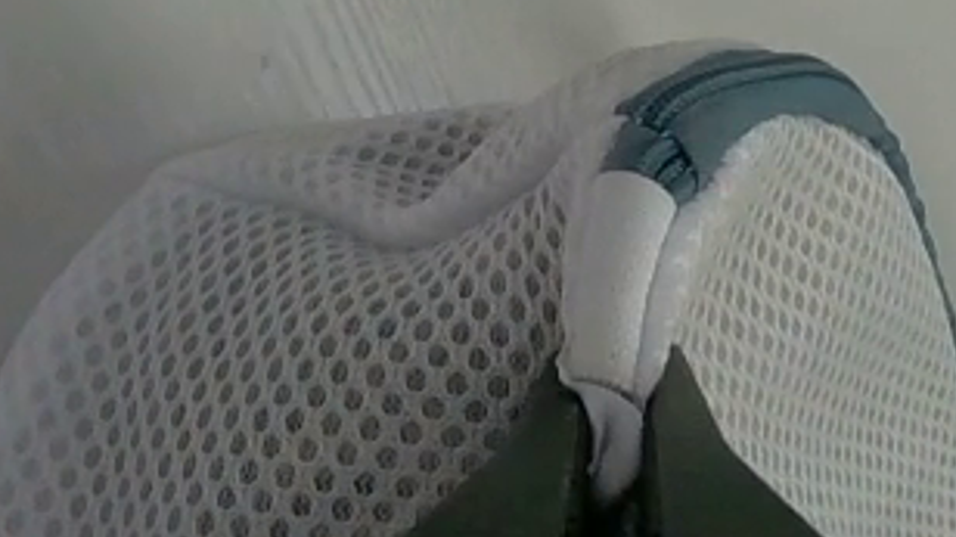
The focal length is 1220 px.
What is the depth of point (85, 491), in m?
0.147
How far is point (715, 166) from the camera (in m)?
0.146
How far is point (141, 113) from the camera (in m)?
0.200
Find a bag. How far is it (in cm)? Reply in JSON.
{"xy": [308, 327], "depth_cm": 14.6}
